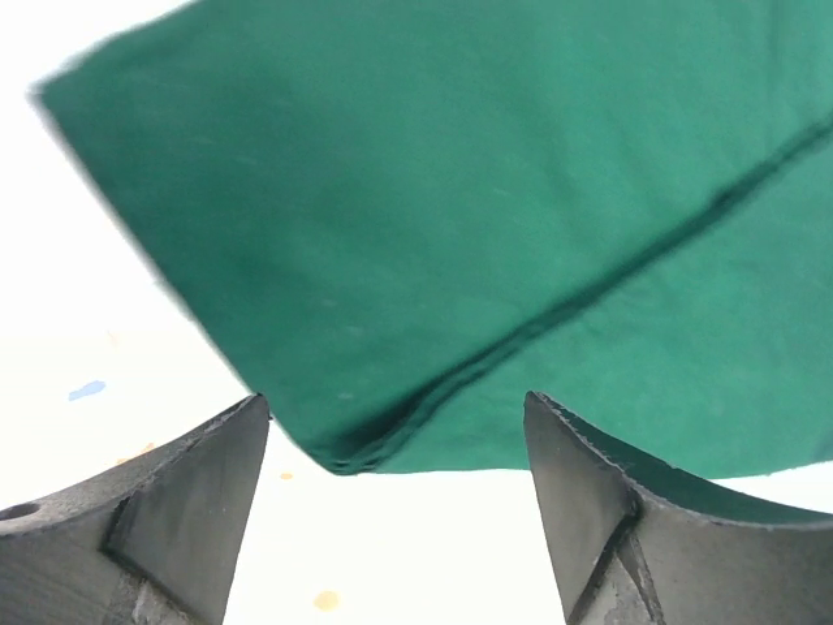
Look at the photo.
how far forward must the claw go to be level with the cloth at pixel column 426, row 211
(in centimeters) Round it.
8 centimeters
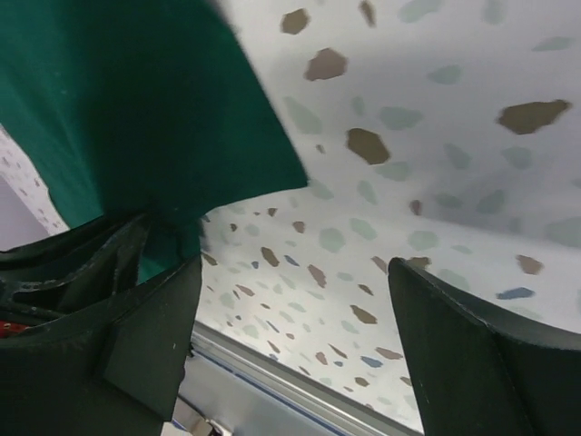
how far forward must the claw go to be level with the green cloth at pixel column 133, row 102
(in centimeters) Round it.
9 centimeters
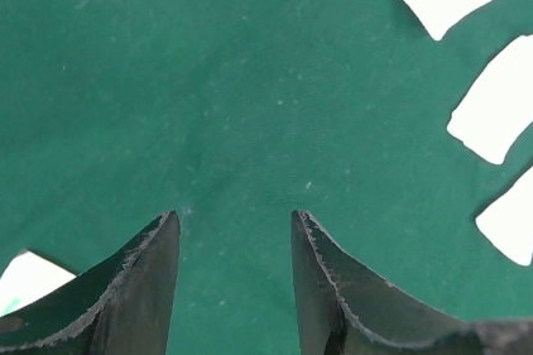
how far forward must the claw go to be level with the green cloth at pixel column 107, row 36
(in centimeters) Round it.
10 centimeters
